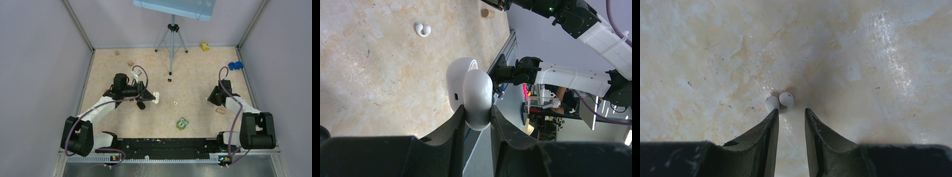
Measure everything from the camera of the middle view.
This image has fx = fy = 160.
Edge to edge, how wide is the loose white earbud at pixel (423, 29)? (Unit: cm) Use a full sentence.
Edge to edge, the loose white earbud at pixel (423, 29) spans 2.6 cm.
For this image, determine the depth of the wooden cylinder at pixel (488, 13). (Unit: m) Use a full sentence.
The range from the camera to the wooden cylinder at pixel (488, 13) is 0.471 m.
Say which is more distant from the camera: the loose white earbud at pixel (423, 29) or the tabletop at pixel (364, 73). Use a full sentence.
Out of the loose white earbud at pixel (423, 29) and the tabletop at pixel (364, 73), the one further from the camera is the loose white earbud.
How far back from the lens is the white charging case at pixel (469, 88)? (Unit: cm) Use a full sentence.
From where the picture was taken, the white charging case at pixel (469, 88) is about 12.1 cm away.
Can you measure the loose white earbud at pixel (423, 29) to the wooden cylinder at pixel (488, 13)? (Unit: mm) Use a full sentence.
A straight line from the loose white earbud at pixel (423, 29) to the wooden cylinder at pixel (488, 13) would be 258 mm long.
